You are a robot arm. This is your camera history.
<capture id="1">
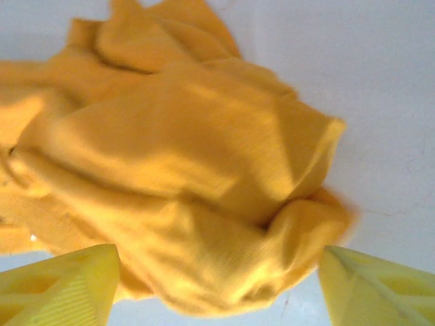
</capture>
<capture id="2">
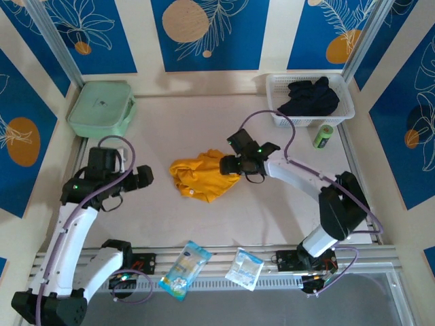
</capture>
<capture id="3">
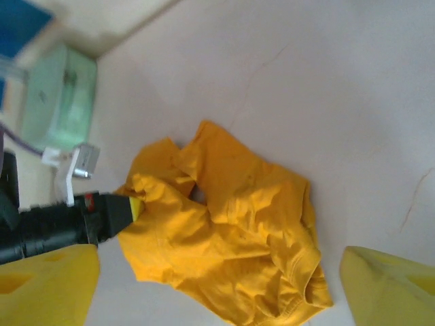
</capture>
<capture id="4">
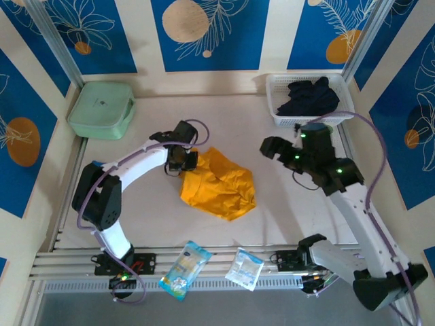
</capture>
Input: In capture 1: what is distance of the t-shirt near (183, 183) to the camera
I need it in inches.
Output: That's 4.3 inches.
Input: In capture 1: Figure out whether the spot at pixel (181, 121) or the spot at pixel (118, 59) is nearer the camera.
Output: The closer one is the spot at pixel (181, 121).
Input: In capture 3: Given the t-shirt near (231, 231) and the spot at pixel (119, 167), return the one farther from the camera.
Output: My answer is the spot at pixel (119, 167).
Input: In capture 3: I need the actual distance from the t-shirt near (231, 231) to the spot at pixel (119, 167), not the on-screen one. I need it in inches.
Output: Roughly 12.8 inches in a straight line.
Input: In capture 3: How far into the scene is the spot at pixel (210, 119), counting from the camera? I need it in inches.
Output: It's about 17.8 inches away.
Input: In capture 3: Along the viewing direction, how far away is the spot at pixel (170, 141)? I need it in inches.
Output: About 18.2 inches from the camera.
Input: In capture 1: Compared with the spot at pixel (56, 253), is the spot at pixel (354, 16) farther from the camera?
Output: Nope
